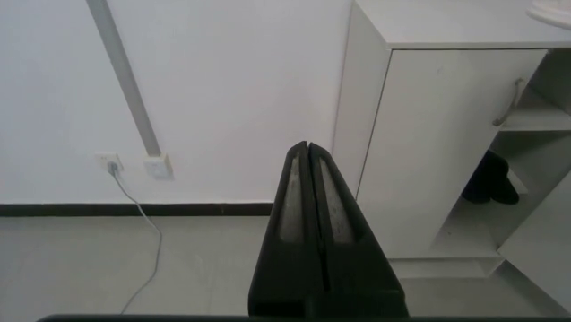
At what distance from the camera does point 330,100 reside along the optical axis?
2.349ft

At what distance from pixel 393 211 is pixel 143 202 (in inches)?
30.21

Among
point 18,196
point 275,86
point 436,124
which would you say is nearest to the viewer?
point 436,124

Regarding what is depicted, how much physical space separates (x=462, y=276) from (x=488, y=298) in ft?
0.253

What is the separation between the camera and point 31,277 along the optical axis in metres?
0.851

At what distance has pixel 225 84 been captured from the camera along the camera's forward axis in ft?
2.255

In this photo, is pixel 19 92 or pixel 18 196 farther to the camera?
pixel 18 196

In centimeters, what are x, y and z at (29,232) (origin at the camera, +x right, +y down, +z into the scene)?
(-84.2, 23.6, 95.7)

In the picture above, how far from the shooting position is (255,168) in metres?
0.864

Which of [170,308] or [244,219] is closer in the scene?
[170,308]

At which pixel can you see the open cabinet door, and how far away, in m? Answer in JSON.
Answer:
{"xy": [547, 259], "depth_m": 0.669}

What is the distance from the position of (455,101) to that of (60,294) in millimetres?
1066

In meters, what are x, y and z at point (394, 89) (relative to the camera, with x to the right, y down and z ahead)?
(0.154, -0.101, 0.418)

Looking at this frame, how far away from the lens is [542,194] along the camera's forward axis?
0.652 metres

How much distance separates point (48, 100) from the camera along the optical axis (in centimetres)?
71.1

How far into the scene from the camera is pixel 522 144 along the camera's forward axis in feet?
2.338

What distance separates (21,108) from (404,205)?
0.932 m

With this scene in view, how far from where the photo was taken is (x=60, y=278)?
0.848 meters
